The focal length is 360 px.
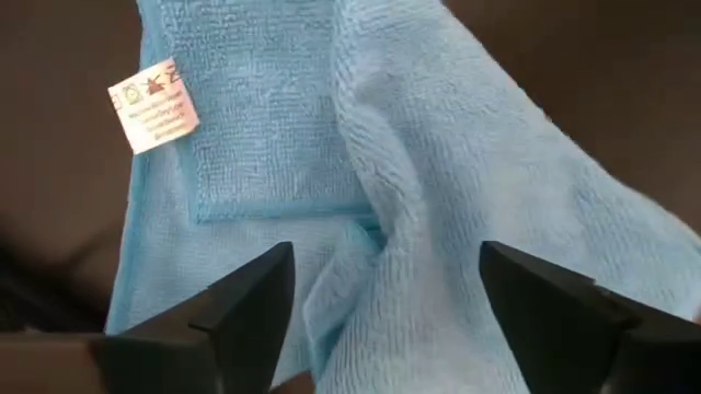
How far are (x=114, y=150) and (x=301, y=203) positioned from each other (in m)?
0.080

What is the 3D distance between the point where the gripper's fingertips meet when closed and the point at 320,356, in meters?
0.039

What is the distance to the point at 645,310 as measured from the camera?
0.208 feet

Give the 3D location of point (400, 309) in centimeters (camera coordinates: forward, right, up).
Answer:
(10.9, 1.4, -3.3)

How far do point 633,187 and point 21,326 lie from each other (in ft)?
0.831

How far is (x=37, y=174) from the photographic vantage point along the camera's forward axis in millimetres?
138

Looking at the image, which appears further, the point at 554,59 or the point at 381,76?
the point at 554,59

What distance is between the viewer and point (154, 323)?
60mm

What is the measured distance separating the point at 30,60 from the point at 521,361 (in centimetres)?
18.6

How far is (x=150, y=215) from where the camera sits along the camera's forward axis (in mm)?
123

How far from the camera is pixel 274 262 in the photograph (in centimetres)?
8.8

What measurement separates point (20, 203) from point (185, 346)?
0.461 ft

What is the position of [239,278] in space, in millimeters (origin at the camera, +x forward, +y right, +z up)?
(78, -25, -17)

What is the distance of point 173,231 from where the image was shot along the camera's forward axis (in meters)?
0.124

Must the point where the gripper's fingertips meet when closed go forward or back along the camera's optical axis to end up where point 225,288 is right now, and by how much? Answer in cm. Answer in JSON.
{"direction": "back", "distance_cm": 3.6}

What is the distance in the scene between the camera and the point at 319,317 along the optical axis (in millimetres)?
115

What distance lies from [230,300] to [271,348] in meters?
0.026

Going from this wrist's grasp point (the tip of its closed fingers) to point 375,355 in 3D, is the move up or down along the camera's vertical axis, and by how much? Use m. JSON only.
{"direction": "down", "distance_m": 0.028}

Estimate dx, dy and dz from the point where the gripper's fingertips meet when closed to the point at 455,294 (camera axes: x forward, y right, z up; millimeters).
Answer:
(5, 23, -11)

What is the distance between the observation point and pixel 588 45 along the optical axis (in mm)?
131

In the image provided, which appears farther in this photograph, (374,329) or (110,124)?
(110,124)

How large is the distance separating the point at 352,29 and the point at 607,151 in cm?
11.4

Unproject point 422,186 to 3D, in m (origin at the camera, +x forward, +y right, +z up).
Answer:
(0.110, 0.021, 0.004)

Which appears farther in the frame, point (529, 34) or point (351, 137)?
point (529, 34)

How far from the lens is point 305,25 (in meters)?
0.110
